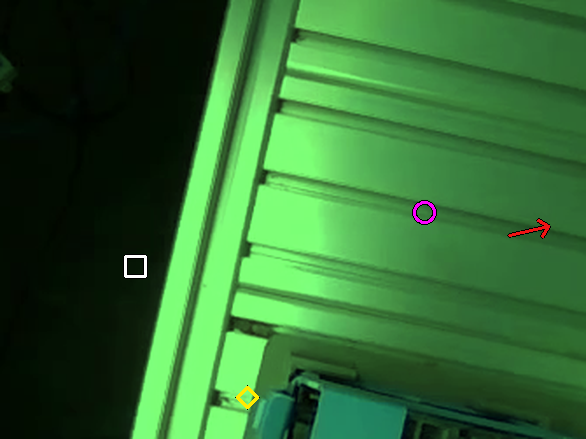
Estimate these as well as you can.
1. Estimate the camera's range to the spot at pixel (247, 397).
35.7 cm
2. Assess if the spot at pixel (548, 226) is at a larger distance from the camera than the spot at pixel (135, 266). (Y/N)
N
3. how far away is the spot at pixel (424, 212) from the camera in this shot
36.7 cm
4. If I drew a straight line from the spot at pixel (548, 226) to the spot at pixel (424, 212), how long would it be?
6.7 cm
